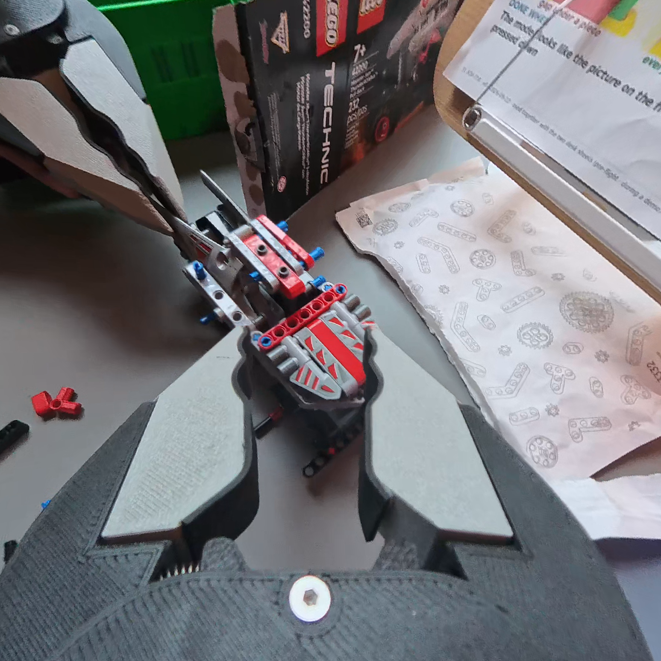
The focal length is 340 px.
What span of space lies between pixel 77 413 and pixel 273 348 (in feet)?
0.478

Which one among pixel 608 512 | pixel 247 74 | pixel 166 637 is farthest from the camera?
pixel 247 74

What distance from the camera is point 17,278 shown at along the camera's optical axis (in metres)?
0.254

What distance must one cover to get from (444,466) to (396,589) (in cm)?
3.1

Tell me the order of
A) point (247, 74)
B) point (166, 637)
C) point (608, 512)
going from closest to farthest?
point (166, 637) → point (608, 512) → point (247, 74)

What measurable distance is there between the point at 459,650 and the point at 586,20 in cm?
31.5

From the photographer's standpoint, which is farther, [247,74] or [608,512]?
[247,74]

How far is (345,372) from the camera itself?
0.157m

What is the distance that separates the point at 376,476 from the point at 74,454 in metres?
0.208

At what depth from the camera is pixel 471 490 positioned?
0.069 metres

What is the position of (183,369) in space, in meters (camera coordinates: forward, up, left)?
(0.226, -0.028, 0.101)

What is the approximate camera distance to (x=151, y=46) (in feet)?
0.946

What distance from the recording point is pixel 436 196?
1.009ft

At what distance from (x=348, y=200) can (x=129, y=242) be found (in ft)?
0.629

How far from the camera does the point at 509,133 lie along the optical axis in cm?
24.5

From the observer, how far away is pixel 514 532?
62 millimetres

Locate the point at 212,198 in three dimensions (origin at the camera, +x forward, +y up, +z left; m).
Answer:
(0.315, 0.115, 0.108)

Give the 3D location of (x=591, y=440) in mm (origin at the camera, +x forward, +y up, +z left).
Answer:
(211, -68, -154)

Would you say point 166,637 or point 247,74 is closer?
point 166,637

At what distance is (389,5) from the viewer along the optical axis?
0.267 metres

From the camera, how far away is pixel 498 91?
0.259 metres

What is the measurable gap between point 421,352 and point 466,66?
20.7 centimetres

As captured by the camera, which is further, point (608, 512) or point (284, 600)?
point (608, 512)
